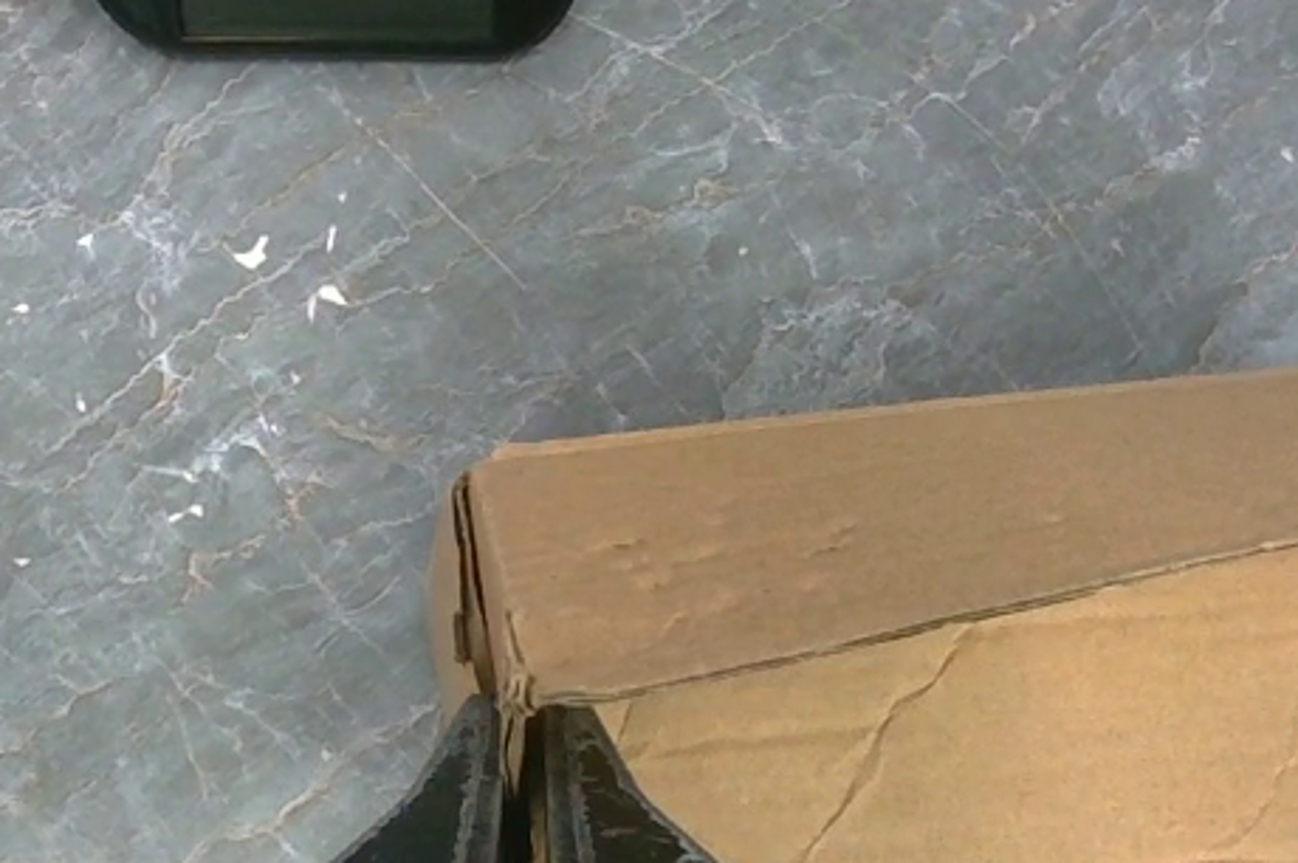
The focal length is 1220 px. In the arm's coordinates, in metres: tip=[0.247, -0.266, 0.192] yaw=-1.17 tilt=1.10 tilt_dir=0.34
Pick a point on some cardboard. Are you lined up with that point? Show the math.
Cardboard: pixel (1011, 652)
Where the gripper would land if lowered vertically: (454, 784)
Error right in the picture ≈ 0.069 m
Error up in the picture ≈ 0.011 m
Picture right, in the arm's axes = (cos(yaw), sin(yaw)) = (cos(-1.17), sin(-1.17)) = (0.390, -0.921)
Picture up, in the arm's axes = (-sin(yaw), cos(yaw)) = (0.921, 0.390)
Move = error right · picture right + error up · picture up = 0.069 · (0.390, -0.921) + 0.011 · (0.921, 0.390) = (0.037, -0.059) m
Goal = tip + move = (0.247, -0.266) + (0.037, -0.059) = (0.284, -0.325) m
Distance to move = √(0.037² + (-0.059)²) = 0.070 m
Lined up (within 0.02 m)? 0.070 ≥ 0.02, so no
